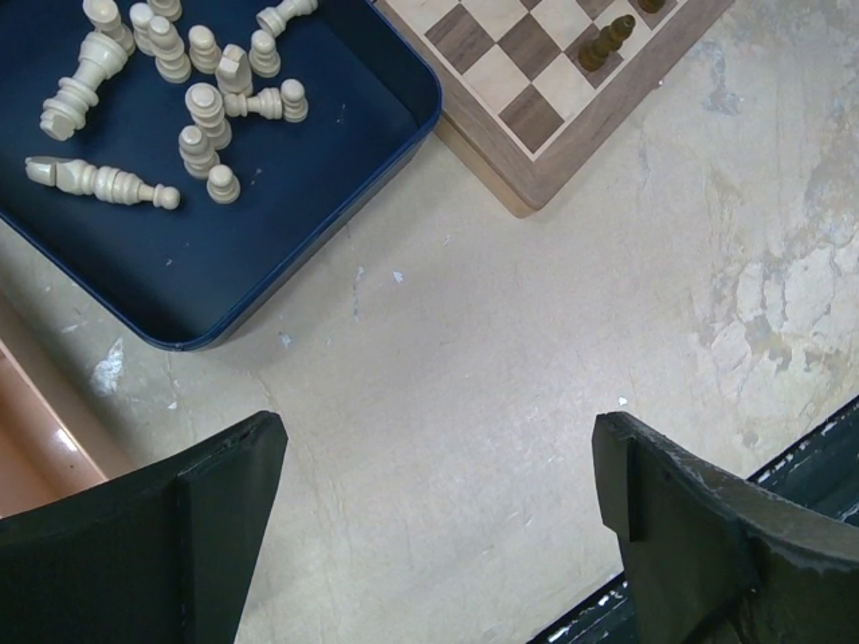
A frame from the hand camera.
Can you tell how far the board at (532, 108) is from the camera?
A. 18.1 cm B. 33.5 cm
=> B.
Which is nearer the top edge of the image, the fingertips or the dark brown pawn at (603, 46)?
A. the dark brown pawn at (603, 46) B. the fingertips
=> A.
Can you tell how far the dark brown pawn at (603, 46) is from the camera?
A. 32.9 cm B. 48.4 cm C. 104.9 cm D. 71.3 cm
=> A.
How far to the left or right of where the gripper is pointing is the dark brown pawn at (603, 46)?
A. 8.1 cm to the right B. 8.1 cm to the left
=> A.
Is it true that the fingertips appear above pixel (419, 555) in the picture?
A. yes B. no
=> A.
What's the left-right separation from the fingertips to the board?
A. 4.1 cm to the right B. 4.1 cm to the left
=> A.
